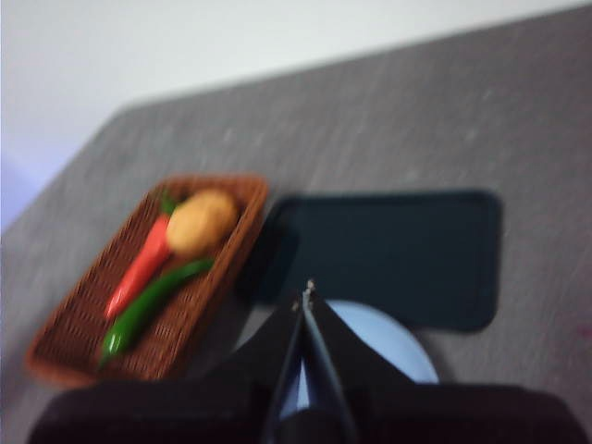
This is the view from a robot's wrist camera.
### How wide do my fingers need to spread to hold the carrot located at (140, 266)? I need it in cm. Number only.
2.9

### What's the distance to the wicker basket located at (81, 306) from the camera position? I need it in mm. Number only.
485

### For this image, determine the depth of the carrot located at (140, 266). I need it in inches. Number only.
20.1

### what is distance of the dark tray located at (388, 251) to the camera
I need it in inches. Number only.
17.0

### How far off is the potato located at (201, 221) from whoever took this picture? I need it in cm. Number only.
48.4

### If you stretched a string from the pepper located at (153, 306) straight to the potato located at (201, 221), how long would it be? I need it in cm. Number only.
10.9

